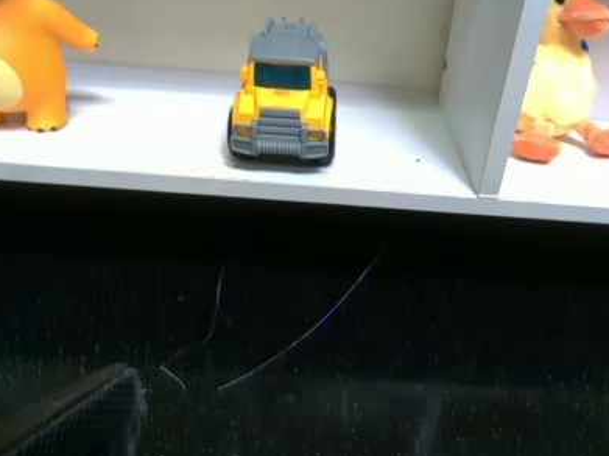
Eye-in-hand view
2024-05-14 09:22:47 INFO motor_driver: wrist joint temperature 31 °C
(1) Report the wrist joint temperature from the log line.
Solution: 31 °C
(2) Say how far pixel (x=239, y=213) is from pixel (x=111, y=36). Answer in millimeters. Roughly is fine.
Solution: That's roughly 186 millimeters.
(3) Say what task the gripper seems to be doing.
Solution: possibly reaching for something on the shelf
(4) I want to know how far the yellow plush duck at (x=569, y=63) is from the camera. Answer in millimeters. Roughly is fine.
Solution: 328 millimeters from the camera.
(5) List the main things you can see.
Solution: toy truck, orange figure, plush duck, white shelf
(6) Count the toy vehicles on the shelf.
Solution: one
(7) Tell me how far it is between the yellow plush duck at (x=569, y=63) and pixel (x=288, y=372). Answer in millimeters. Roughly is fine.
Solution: About 274 millimeters, straight-line.
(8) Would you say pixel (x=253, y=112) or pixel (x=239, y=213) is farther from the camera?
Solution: Looks like pixel (x=239, y=213).
